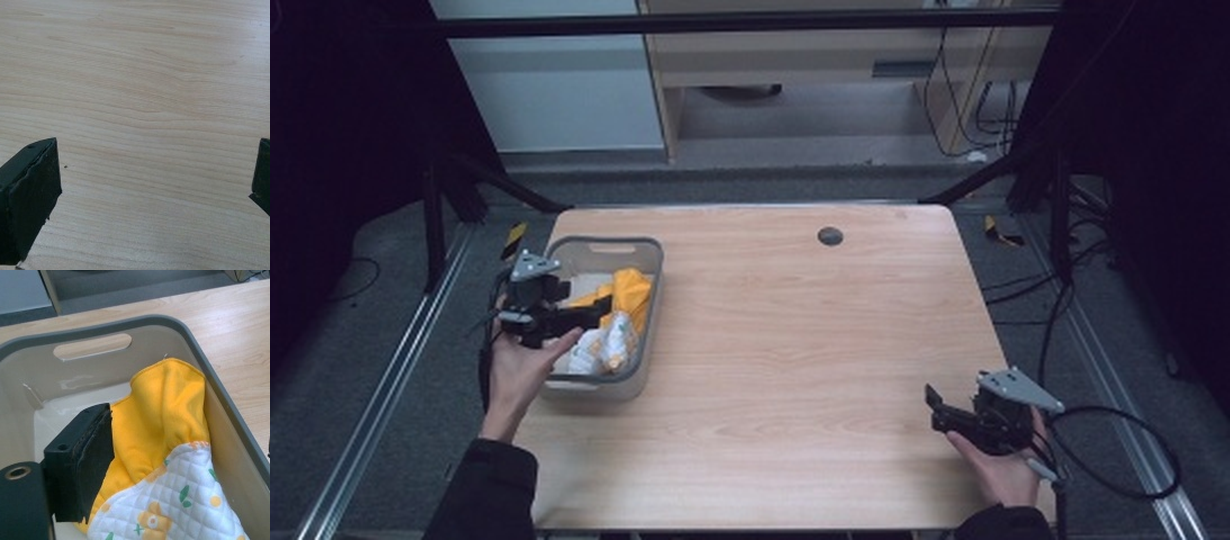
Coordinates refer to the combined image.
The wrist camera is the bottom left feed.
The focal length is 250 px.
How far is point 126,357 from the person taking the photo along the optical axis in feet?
0.958

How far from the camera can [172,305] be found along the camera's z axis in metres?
0.423

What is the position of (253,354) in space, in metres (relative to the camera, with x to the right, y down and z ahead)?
(0.175, -0.074, 0.341)

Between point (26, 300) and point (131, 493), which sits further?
point (26, 300)

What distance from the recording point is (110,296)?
1475 mm

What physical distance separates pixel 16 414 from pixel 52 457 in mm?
216

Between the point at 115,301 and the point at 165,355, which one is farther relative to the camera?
the point at 115,301

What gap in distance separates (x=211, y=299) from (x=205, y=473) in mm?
369

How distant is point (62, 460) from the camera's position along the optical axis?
0.070m

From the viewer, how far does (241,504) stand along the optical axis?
196mm

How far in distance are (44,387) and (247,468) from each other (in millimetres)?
233

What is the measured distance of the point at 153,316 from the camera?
26.0 cm

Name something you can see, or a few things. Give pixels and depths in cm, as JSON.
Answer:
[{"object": "bin", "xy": [242, 439], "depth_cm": 18.1}, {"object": "orange-yellow cloth", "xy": [164, 416], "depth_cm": 18.6}]

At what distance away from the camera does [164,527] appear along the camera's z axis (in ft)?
0.591

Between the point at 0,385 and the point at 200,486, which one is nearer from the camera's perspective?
the point at 200,486

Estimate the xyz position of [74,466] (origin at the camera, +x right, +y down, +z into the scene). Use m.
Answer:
(-0.017, 0.017, 0.071)

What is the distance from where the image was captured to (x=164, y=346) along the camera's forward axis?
0.910ft

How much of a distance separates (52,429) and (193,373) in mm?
174
